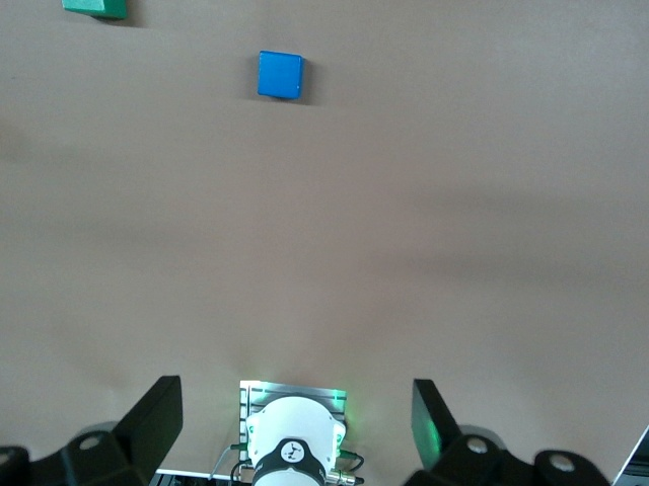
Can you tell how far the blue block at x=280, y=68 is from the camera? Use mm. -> 469
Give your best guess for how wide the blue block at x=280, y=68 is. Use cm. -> 5.3
